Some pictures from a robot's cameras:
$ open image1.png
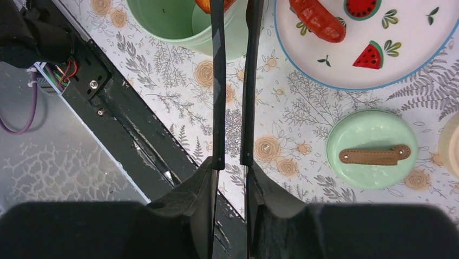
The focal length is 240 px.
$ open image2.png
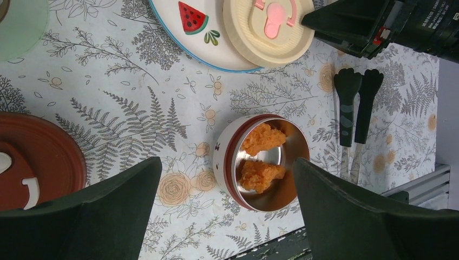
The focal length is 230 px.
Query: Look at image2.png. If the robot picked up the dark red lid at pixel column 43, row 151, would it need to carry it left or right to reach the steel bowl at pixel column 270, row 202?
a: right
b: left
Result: a
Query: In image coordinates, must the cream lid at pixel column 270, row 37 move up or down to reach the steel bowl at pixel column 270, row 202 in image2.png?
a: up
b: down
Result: b
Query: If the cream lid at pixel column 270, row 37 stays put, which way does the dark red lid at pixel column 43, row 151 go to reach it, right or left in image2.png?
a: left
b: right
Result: b
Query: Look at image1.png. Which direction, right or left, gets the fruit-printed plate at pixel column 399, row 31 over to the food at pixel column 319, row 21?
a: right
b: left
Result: b
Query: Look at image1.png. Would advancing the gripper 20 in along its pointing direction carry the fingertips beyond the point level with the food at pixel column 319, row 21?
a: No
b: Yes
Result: b
